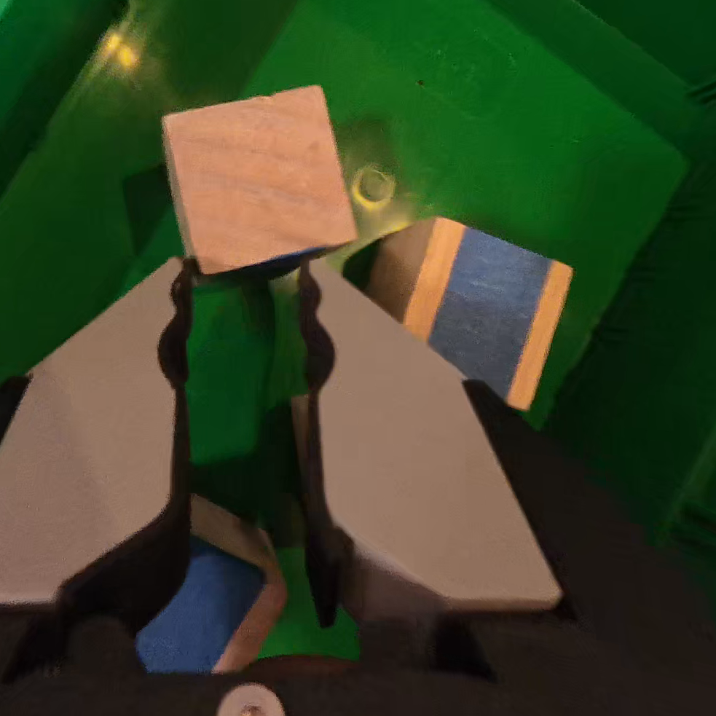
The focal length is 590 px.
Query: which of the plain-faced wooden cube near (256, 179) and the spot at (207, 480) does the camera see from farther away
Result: spot at (207, 480)
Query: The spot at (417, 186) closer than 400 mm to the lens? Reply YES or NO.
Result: YES
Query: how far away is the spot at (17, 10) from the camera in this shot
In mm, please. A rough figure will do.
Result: 109
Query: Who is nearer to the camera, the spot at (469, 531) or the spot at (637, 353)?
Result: spot at (469, 531)
